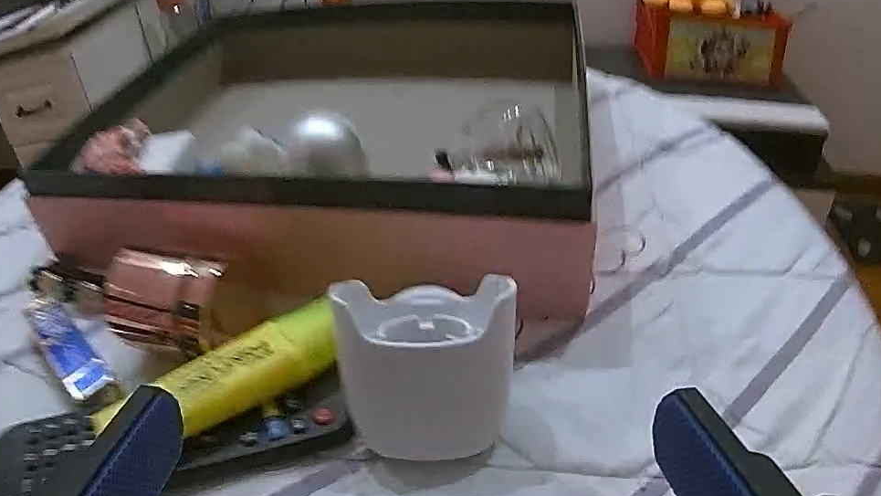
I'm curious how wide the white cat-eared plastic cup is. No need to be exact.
5 centimetres
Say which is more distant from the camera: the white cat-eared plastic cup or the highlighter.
the highlighter
